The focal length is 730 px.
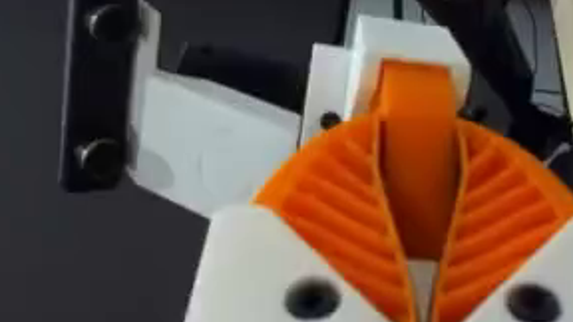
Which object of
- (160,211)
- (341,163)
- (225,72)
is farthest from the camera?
(160,211)

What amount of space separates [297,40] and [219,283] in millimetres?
3402

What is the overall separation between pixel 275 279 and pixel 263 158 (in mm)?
170

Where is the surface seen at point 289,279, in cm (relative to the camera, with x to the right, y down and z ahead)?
(0.1, 2.3, 14.5)

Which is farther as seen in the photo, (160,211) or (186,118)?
(160,211)

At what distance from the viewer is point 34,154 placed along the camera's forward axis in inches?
111.34

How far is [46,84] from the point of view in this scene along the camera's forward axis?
3.042 meters

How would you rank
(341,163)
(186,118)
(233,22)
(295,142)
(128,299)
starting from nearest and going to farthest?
(341,163), (295,142), (186,118), (128,299), (233,22)

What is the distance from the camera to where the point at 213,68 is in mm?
392

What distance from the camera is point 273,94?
1.264 ft

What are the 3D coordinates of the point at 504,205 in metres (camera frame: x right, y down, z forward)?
(0.050, 0.010, 0.163)

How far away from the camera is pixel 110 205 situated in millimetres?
2682

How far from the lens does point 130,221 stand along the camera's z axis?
263.8 centimetres

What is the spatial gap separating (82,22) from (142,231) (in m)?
2.333

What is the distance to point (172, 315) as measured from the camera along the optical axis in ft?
7.943

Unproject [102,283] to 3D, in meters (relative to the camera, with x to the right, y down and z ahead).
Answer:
(-0.576, 0.386, 2.490)

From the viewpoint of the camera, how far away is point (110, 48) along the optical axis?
0.337m

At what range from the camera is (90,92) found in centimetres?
34.7

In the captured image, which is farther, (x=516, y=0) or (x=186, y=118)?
(x=516, y=0)

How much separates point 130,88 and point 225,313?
223 mm

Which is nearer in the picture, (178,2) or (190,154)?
(190,154)

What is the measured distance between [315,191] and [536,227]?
0.168ft

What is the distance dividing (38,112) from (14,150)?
19.3cm
